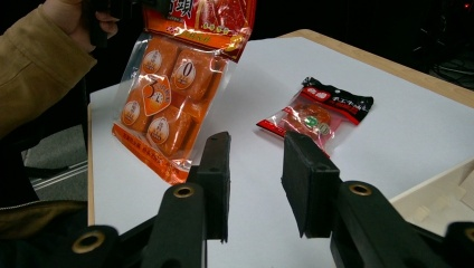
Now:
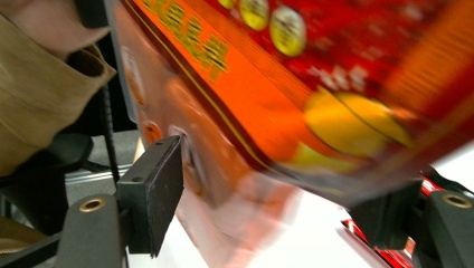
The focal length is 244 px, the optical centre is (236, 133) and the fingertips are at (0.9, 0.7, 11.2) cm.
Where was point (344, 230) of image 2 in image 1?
[259, 130]
